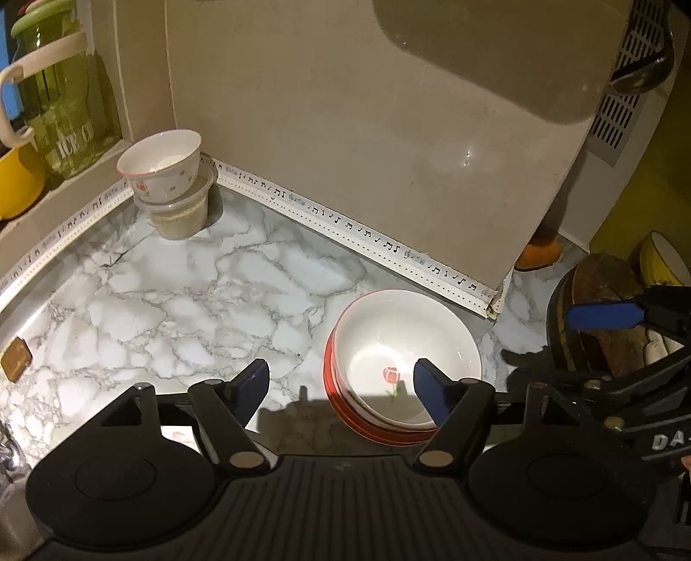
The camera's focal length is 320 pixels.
Estimate the distance from the camera to pixel 377,84. Answer in a sentence.
It's 229 mm away.

Estimate the distance from the camera to pixel 280,130. Answer in a sentence.
It's 317 mm away.

Estimate the distance from the camera to pixel 196,286. Answer in a sentence.
It's 360 mm away.

Estimate the distance from the camera to pixel 98,440. Answer in a sentence.
It's 54 mm away.

Estimate the distance from the camera to pixel 232,301. Answer in a sentence.
It's 353 mm away.

Estimate the distance from the camera to pixel 118,308. Answer in a sentence.
It's 324 mm away.

